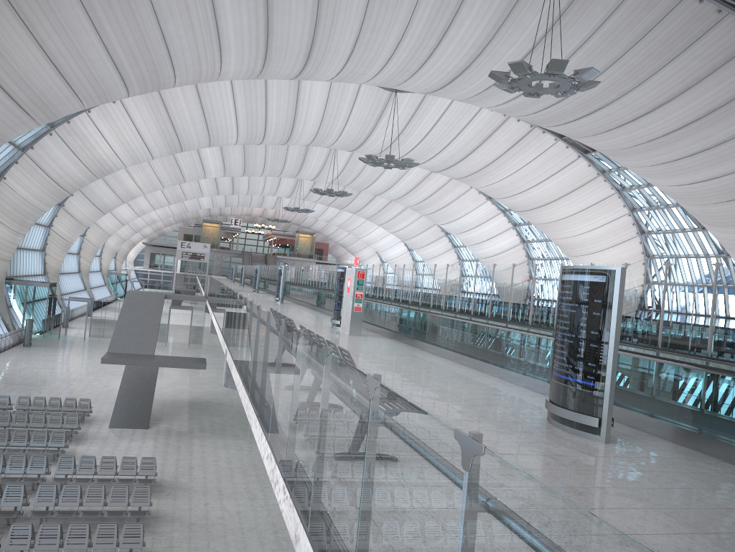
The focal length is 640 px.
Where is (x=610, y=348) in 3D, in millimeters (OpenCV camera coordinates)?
(2589, 769, 6783)

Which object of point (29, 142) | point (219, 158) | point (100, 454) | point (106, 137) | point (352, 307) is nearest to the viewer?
point (352, 307)

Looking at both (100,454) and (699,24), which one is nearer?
(100,454)

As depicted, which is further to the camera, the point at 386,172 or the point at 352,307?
the point at 386,172

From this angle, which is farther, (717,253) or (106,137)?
(717,253)

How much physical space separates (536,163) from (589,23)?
839 inches

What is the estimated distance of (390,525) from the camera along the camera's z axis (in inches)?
89.9

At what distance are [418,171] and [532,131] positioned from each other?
64.7 ft

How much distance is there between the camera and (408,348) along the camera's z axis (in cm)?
1495

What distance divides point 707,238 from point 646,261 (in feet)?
24.4

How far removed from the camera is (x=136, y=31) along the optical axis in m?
24.4

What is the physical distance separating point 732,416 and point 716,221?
120 feet

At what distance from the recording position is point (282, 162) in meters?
63.0

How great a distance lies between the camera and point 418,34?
2769cm

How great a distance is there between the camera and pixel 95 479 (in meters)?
17.5

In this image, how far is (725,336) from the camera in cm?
861

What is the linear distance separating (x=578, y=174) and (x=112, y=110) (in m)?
32.9

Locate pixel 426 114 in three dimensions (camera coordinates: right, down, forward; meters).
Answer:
(4.14, -11.27, 44.53)

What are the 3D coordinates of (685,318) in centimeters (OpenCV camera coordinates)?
(466, 62, 933)

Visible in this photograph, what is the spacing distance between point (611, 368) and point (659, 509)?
2245 mm

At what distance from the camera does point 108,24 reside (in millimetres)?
23713

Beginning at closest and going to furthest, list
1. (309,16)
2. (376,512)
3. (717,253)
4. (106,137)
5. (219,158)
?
1. (376,512)
2. (309,16)
3. (106,137)
4. (717,253)
5. (219,158)

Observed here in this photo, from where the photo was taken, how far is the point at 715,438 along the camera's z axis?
6.62m
